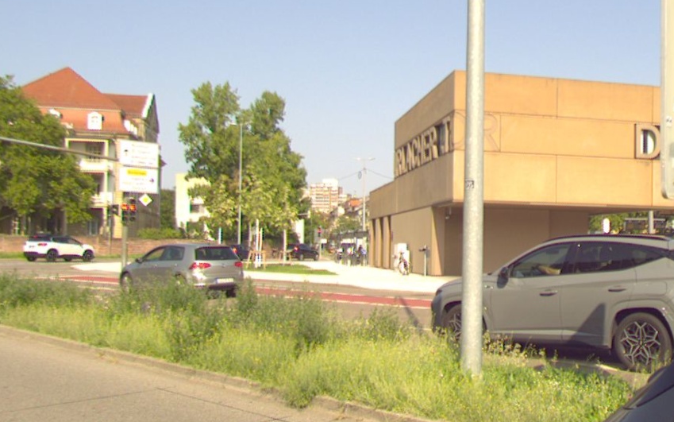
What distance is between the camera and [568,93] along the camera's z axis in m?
29.1

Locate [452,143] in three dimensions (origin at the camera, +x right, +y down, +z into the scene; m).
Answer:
(4.23, -2.40, 28.68)

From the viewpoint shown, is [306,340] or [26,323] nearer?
[306,340]

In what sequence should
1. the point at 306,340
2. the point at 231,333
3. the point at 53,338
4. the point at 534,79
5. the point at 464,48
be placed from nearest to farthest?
1. the point at 464,48
2. the point at 306,340
3. the point at 231,333
4. the point at 53,338
5. the point at 534,79

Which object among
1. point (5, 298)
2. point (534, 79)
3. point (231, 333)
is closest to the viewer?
point (231, 333)

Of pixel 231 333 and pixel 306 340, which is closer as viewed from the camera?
pixel 306 340

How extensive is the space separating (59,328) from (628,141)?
23.4 metres

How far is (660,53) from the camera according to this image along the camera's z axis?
5.24 metres

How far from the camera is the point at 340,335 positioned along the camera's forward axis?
27.7ft

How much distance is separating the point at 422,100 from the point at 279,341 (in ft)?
88.8

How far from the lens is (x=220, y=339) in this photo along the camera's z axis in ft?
29.3

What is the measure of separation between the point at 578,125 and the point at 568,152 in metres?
1.12

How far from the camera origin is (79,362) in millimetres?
10282

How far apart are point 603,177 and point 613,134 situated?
166 centimetres

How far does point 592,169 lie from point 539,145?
2324mm

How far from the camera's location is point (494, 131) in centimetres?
2882

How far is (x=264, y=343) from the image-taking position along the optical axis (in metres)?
7.98

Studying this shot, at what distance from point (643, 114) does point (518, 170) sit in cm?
566

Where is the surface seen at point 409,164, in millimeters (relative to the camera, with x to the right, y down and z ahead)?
(3466, -2110, 37112)

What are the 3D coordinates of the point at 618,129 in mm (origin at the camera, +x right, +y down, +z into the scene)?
(10850, -3090, 29358)

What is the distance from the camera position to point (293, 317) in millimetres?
9060

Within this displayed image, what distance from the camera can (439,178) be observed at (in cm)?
3059
